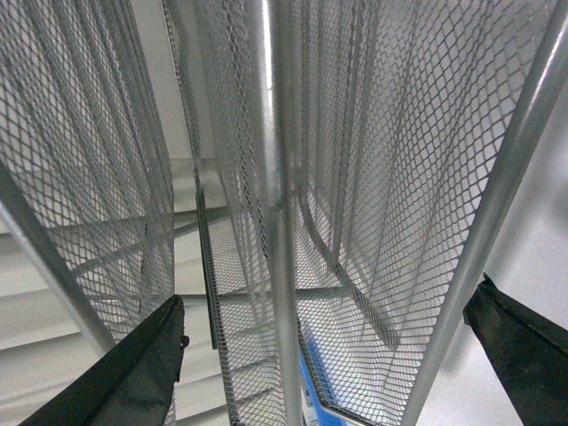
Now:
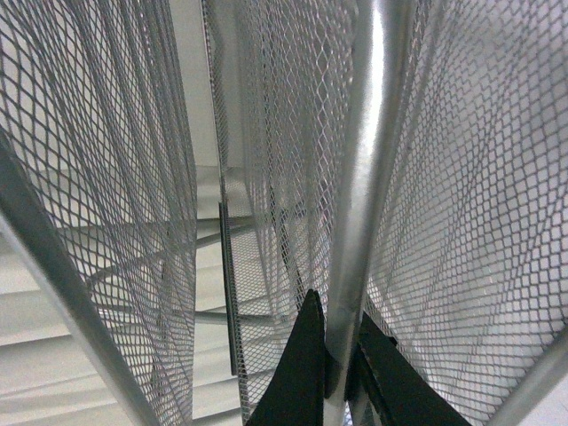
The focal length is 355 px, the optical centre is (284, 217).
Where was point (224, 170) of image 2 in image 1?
[197, 162]
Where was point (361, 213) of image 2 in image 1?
[270, 136]
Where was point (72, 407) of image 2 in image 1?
hidden
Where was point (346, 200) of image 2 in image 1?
[256, 126]
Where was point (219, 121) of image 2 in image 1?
[189, 112]
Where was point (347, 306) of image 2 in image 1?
on the gripper
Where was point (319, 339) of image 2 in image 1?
on the gripper
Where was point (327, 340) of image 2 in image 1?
on the gripper
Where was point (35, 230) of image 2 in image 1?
on the gripper
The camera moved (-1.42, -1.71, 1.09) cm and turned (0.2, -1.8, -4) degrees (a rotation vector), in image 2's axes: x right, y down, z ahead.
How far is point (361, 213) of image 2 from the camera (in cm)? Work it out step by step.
Same point in image 1: (270, 136)
Lens distortion: small
Corrected for the turn = (270, 136) rotated by (-0.2, 1.8, 4) degrees = (287, 137)
Disparity in y = 137 − 213 = -76 px
Pixels from centre = 137 − 217 = -80 px
Depth = (focal length × move down − pixels from centre × move ahead) ÷ disparity = (355 × (-1.71) − (-80) × 1.09) ÷ (-76) = (-607.05 − (-87.2)) ÷ (-76) = -519.85 ÷ (-76) = 6.8 cm
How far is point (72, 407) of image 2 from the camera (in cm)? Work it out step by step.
Same point in image 1: hidden, so can't triangulate
Depth by eye ≈ 59.5 cm
